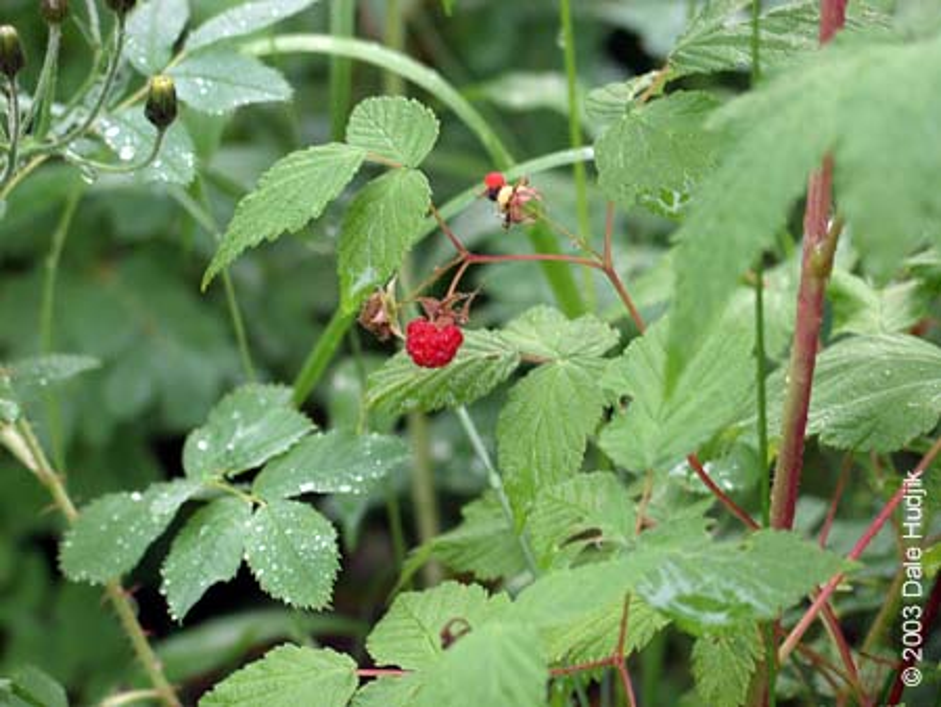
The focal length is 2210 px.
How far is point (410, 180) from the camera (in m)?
0.580
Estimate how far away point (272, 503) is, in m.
0.626
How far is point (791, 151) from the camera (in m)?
0.446
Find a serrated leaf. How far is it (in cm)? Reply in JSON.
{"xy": [737, 580], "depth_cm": 50.6}
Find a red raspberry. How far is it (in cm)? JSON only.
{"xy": [431, 344], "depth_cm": 58.7}
